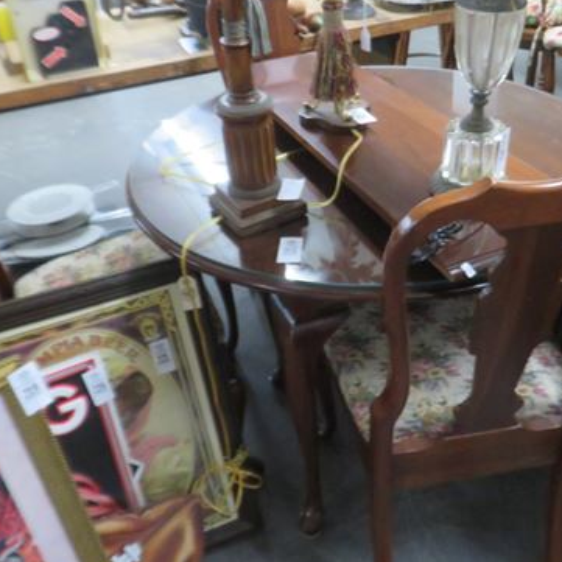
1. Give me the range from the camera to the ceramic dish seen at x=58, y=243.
192 cm
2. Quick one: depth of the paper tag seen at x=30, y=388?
121 cm
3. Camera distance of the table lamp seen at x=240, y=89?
131 cm
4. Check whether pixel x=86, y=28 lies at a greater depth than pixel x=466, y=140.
Yes
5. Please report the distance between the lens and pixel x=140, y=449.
154 cm
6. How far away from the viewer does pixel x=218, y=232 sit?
140 cm
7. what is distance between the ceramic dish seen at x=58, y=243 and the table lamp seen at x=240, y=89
82 cm
